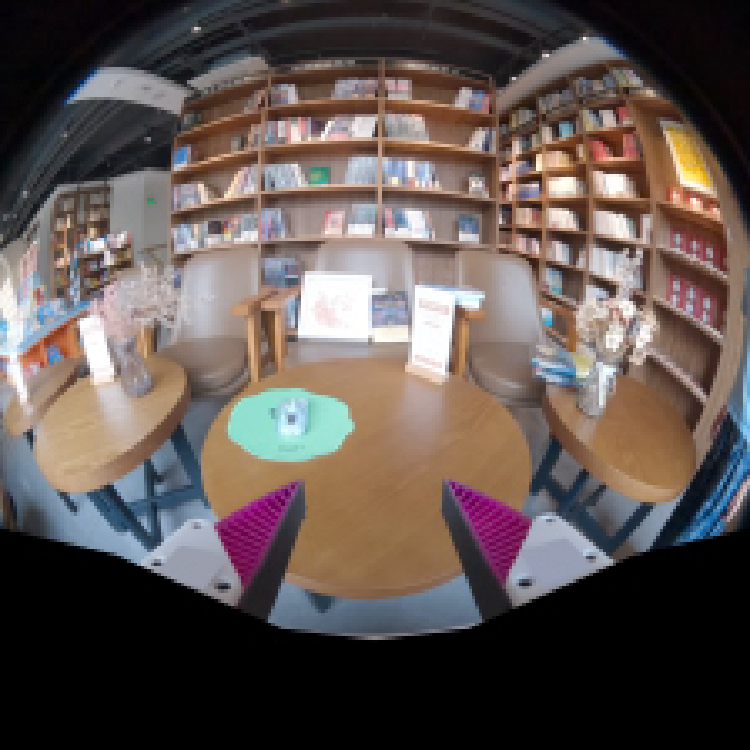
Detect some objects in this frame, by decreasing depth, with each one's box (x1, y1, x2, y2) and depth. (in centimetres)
1. book: [321, 211, 345, 234], 207.2 cm
2. book: [459, 214, 479, 244], 198.3 cm
3. book: [348, 204, 378, 234], 188.8 cm
4. book: [308, 167, 331, 184], 178.9 cm
5. brown leather chair: [455, 251, 576, 408], 127.3 cm
6. brown leather chair: [261, 238, 415, 368], 125.0 cm
7. brown leather chair: [157, 248, 275, 398], 123.4 cm
8. book: [372, 291, 412, 342], 120.1 cm
9. white framed picture: [298, 271, 372, 342], 119.7 cm
10. book: [425, 285, 485, 308], 96.2 cm
11. white sign stand: [405, 285, 455, 385], 69.9 cm
12. glass vase: [576, 352, 623, 419], 53.2 cm
13. glass vase: [110, 335, 154, 398], 53.1 cm
14. green placemat: [228, 388, 355, 462], 52.2 cm

